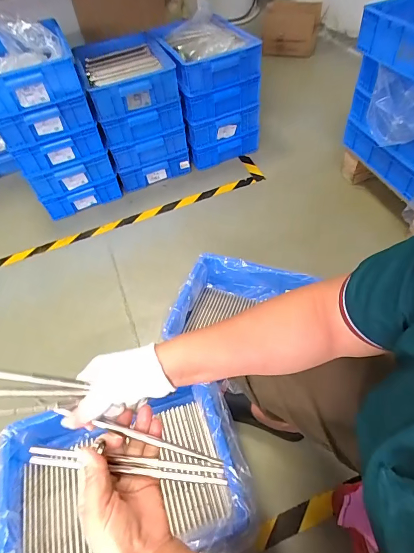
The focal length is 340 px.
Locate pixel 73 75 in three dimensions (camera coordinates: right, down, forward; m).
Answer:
(-0.367, -0.556, 0.943)

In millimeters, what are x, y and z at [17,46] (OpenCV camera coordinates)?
(-566, -687, 1022)

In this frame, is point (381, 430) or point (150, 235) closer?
point (381, 430)

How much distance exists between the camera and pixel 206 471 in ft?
1.170

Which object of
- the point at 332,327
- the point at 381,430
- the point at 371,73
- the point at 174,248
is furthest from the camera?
the point at 174,248

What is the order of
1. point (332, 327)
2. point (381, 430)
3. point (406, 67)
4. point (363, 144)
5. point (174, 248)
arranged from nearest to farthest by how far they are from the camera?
point (381, 430) → point (332, 327) → point (406, 67) → point (363, 144) → point (174, 248)

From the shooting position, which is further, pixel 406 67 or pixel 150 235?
pixel 150 235

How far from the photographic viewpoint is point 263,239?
4.063 ft

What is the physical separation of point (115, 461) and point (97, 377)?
0.294ft

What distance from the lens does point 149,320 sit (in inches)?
39.55

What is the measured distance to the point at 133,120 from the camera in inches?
44.40

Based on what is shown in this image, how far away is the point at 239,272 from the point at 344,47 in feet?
5.634

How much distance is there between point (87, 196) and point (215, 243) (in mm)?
504

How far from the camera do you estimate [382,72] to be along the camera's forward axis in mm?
922

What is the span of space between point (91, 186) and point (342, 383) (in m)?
1.106

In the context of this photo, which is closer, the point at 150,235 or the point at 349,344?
the point at 349,344

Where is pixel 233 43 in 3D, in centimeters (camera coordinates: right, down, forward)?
(8.7, -76.2, 111.2)

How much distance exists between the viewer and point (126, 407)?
38.1cm

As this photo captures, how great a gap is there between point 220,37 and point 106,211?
2.396 feet

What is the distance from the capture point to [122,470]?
14.18 inches

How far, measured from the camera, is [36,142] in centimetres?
105.9

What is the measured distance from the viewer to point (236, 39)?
1111 mm

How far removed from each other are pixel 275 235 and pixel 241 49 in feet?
2.049
